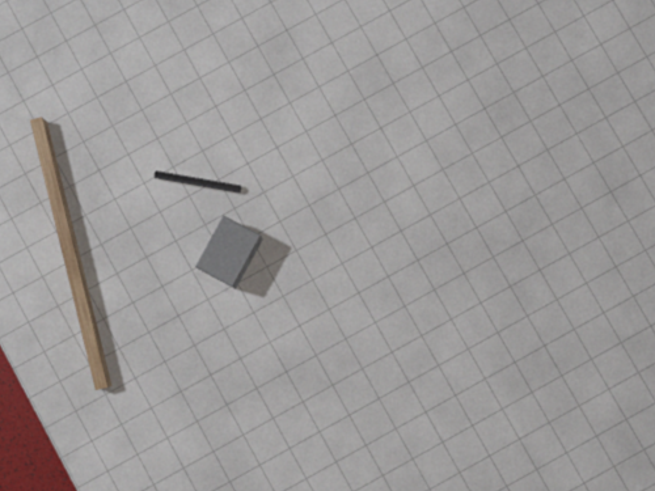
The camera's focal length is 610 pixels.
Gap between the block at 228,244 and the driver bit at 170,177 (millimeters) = 24
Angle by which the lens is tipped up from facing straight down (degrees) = 9
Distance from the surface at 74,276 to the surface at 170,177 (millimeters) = 117
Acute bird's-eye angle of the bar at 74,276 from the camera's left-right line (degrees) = 75
